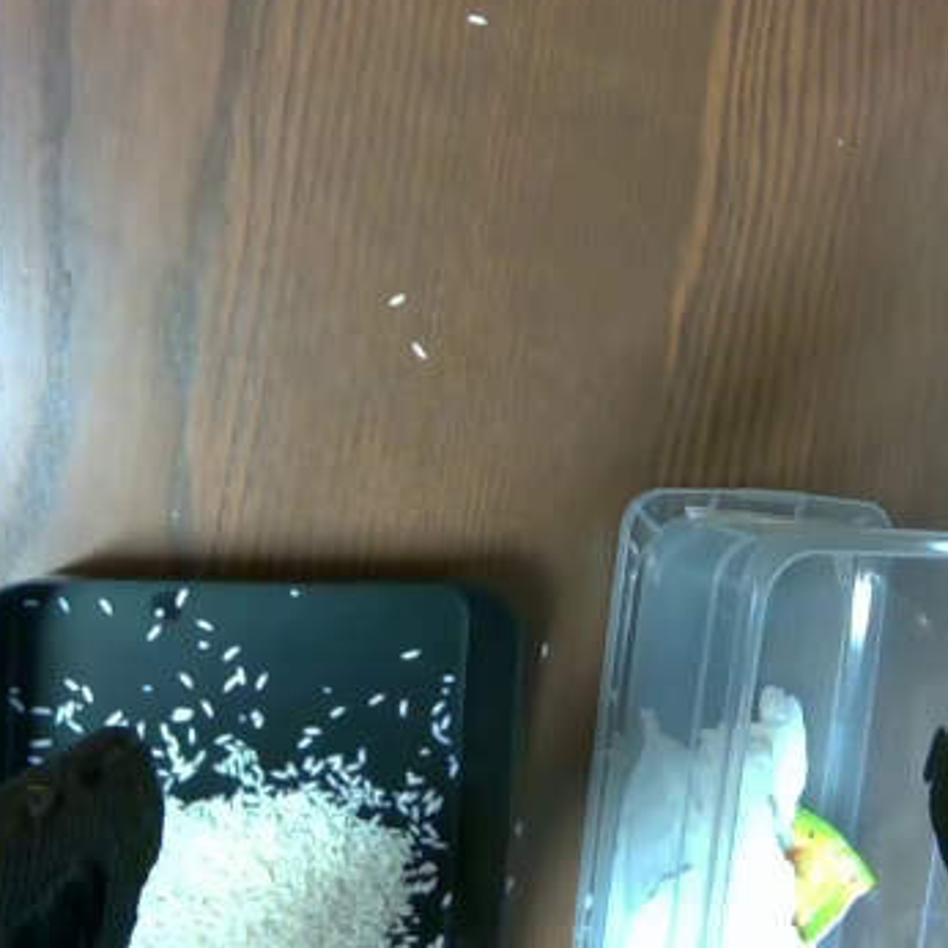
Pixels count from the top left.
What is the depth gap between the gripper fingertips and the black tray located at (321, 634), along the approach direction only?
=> 21.1 centimetres
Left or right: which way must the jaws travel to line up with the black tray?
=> left
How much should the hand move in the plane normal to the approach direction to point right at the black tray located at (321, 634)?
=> 8.4 centimetres left / 14.3 centimetres down
